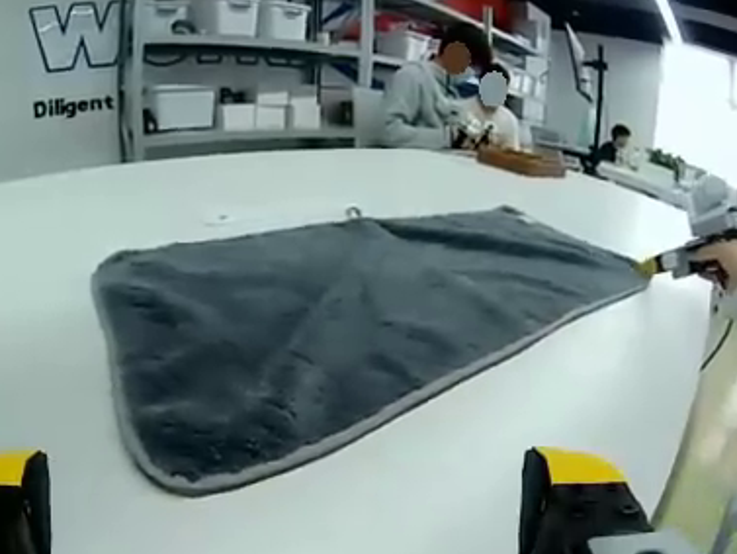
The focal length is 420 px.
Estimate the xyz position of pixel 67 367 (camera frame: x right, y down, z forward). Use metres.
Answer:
(-0.207, 0.066, 0.229)

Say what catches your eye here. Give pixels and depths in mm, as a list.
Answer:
- grey towel (341,323): 327 mm

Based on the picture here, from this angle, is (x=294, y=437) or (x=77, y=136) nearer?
(x=294, y=437)

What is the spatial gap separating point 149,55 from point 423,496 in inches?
111.50

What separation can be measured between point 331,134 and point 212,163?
1791 millimetres

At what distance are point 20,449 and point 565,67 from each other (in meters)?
6.690

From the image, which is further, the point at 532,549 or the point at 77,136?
the point at 77,136

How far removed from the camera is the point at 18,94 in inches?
63.23

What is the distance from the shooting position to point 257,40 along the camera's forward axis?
1.962m

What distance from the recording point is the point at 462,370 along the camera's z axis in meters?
0.295

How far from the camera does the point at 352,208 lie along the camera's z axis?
2.146ft

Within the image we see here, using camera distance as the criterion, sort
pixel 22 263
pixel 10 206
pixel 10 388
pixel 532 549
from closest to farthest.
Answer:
pixel 532 549 < pixel 10 388 < pixel 22 263 < pixel 10 206

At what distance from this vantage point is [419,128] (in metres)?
1.671

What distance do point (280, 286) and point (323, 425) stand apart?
0.173 m

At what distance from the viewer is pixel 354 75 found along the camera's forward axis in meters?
3.247

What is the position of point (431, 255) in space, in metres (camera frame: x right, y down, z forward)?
(0.075, -0.025, 0.491)

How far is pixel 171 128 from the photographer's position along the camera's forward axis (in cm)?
211.3

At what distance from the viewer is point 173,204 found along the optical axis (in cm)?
60.8
